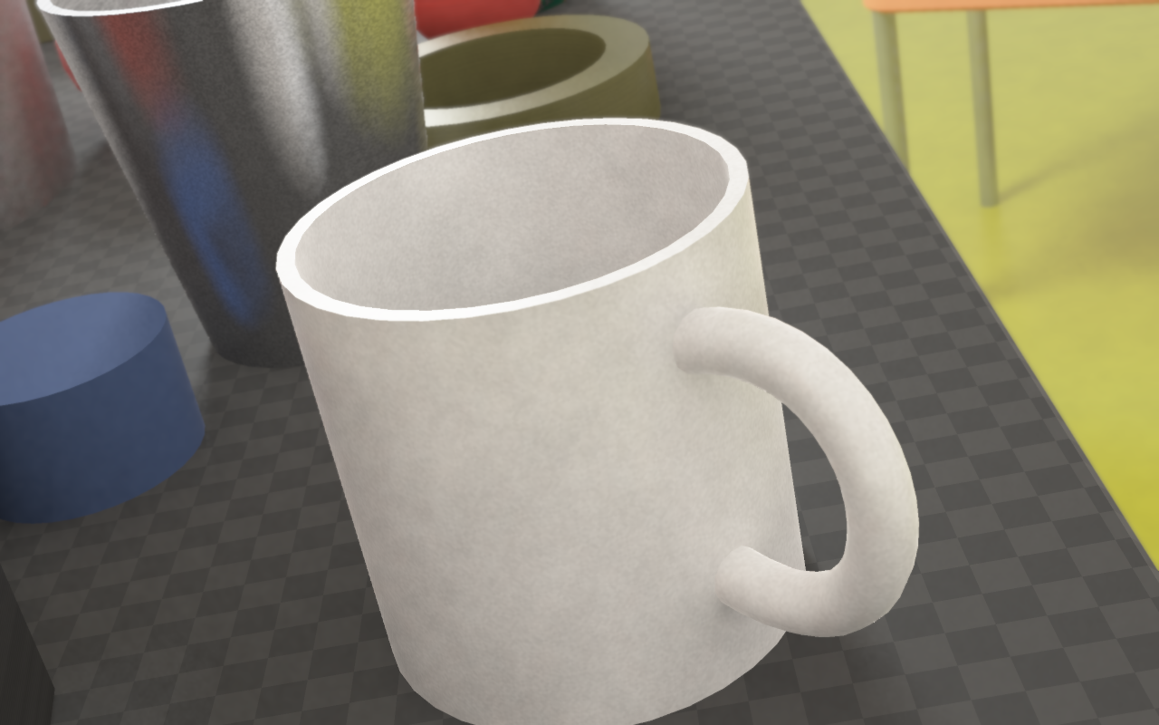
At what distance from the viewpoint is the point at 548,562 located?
0.787 ft

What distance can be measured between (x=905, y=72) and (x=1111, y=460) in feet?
4.597

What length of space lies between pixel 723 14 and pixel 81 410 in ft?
1.111

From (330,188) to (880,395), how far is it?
0.138m

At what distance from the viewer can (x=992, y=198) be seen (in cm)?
236.9

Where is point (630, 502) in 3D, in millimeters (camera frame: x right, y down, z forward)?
(8, 21, 237)

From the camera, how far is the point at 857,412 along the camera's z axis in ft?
0.697

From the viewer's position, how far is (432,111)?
482mm

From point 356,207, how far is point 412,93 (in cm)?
11.7

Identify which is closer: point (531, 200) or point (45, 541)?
point (531, 200)

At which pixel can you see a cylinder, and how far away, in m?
[90,406], 0.341 m

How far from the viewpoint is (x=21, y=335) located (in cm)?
36.8

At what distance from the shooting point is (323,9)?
352mm

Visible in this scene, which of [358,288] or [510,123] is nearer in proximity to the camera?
[358,288]

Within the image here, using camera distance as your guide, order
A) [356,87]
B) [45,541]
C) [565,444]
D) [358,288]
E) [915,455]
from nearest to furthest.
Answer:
[565,444] → [358,288] → [915,455] → [45,541] → [356,87]

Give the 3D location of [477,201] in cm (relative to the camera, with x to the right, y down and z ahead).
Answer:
(-1.9, -3.0, 29.0)

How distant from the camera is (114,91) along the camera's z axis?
1.181ft

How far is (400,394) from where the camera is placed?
0.231m
